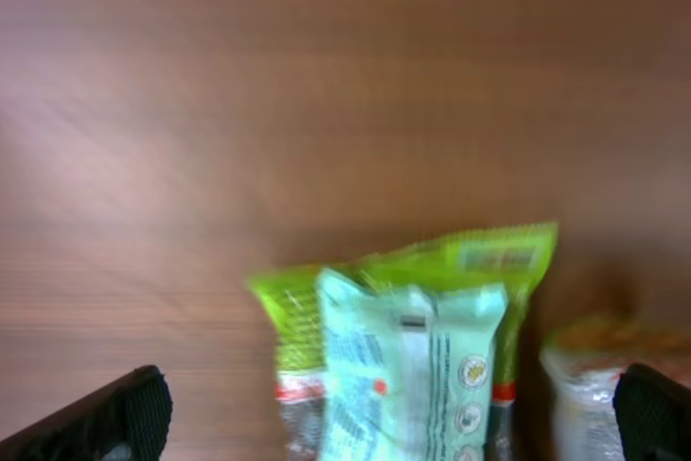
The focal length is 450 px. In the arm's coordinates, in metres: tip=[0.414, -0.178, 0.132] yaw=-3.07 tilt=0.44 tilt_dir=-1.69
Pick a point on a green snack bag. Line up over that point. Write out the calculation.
Green snack bag: at (408, 338)
Where the gripper would land: (371, 298)
Offset right in the image ≈ 0.017 m
Offset up in the image ≈ -0.017 m
Image right, in the arm's axes = (cos(yaw), sin(yaw)) = (cos(-3.07), sin(-3.07)) = (-0.997, -0.072)
Image up, in the arm's axes = (-sin(yaw), cos(yaw)) = (0.072, -0.997)
Move = offset right × image right + offset up × image up = 0.017 × (-0.997, -0.072) + (-0.017) × (0.072, -0.997) = (-0.018, 0.016) m
Goal = tip + move = (0.414, -0.178) + (-0.018, 0.016) = (0.396, -0.162) m
Distance to move = √((-0.018)² + 0.016²) = 0.024 m
Lined up to begin with (within 0.02 m)? 0.024 ≥ 0.02, so no
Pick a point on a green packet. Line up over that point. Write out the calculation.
Green packet: at (479, 257)
Where the gripper would land: (371, 298)
Offset right in the image ≈ 0.052 m
Offset up in the image ≈ 0.017 m
Image right, in the arm's axes = (cos(yaw), sin(yaw)) = (cos(-3.07), sin(-3.07)) = (-0.997, -0.072)
Image up, in the arm's axes = (-sin(yaw), cos(yaw)) = (0.072, -0.997)
Move = offset right × image right + offset up × image up = 0.052 × (-0.997, -0.072) + 0.017 × (0.072, -0.997) = (-0.051, -0.021) m
Goal = tip + move = (0.414, -0.178) + (-0.051, -0.021) = (0.363, -0.199) m
Distance to move = √((-0.051)² + (-0.021)²) = 0.055 m
Lined up to begin with (within 0.02 m)? 0.055 ≥ 0.02, so no
